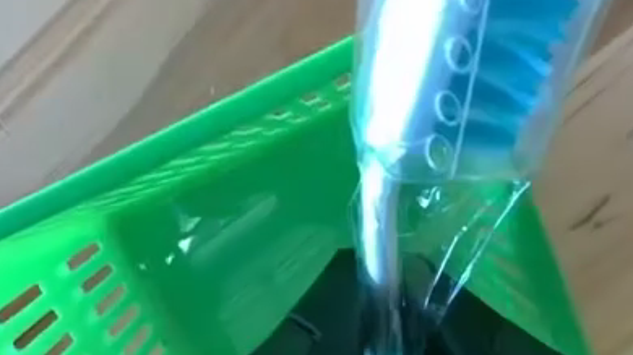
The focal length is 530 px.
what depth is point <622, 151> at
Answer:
Estimated at 147 millimetres.
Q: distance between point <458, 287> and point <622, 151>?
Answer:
They're about 92 millimetres apart.
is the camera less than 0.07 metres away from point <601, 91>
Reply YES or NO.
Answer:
NO.
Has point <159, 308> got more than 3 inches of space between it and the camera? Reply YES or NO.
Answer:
YES.
